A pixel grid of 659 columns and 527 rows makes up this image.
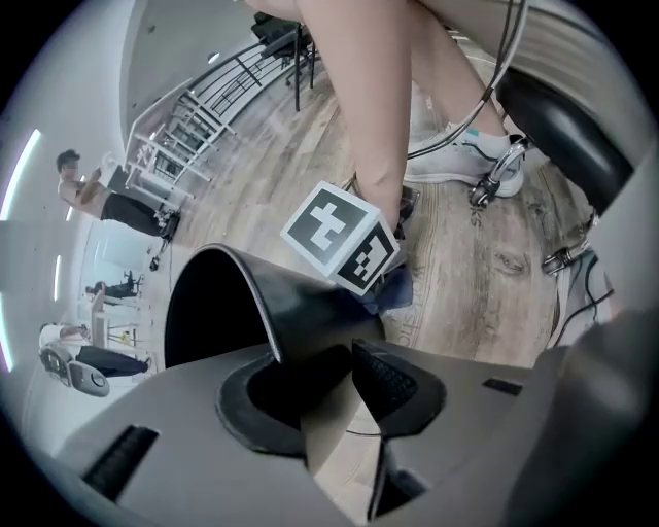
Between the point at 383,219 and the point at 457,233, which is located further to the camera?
the point at 457,233

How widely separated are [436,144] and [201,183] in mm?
1919

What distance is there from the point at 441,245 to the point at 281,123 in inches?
43.41

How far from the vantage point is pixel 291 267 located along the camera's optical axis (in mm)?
387

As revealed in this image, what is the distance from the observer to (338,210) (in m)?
0.116

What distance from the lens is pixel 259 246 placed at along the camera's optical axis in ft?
1.545

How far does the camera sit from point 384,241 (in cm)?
12.6

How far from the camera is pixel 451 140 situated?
20.3 cm

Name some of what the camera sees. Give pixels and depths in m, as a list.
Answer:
- cloth (401,290): 0.242 m

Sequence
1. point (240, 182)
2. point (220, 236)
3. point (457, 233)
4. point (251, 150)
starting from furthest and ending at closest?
point (251, 150), point (240, 182), point (220, 236), point (457, 233)

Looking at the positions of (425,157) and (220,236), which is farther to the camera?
(220,236)

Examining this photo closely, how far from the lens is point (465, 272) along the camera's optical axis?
225mm

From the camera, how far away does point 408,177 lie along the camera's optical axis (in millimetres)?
309

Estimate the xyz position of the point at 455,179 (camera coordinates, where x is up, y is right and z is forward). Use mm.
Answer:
(179, 268, 259)

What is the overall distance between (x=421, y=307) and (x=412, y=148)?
13.27 inches

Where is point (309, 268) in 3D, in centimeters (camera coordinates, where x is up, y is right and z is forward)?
(-1.4, -5.1, 36.3)

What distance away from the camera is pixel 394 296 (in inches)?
9.59

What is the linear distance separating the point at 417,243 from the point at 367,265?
0.206m
